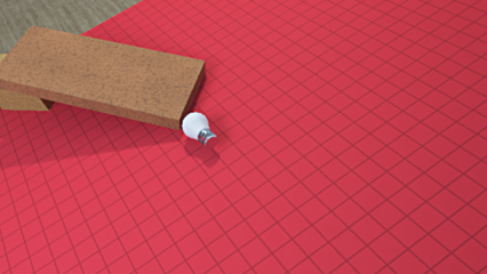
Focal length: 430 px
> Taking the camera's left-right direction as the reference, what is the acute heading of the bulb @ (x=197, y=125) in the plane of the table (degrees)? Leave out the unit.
55
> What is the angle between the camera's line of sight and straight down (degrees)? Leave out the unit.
44
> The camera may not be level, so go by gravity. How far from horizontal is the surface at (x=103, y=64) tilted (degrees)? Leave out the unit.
16
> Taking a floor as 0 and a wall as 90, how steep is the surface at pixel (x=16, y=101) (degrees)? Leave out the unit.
90
